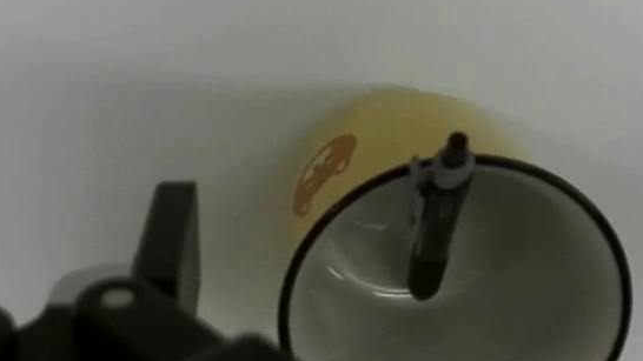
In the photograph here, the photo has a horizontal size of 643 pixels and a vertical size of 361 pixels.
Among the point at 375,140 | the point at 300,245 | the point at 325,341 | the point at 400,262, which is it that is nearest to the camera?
the point at 300,245

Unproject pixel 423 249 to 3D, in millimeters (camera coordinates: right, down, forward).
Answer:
(30, 21, 263)

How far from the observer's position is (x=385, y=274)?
318 mm

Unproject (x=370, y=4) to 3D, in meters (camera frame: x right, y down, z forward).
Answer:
(0.016, -0.059, 0.285)

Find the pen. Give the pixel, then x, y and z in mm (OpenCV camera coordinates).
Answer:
[438,222], at (31, 11, 235)

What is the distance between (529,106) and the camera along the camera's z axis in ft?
0.995

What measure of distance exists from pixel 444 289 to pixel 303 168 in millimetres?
67

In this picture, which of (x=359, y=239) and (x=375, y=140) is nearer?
(x=375, y=140)

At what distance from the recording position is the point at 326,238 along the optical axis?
0.312 m

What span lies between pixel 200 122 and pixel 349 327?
8.7cm

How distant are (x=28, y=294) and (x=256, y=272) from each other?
8.4 centimetres

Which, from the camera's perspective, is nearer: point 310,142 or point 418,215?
point 418,215

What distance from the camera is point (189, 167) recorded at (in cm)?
30.2

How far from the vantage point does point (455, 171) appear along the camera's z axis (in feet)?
0.676

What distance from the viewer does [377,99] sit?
0.296 meters

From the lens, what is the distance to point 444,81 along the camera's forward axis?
297 mm

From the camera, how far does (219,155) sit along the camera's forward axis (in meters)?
0.301

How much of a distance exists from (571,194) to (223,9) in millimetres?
126
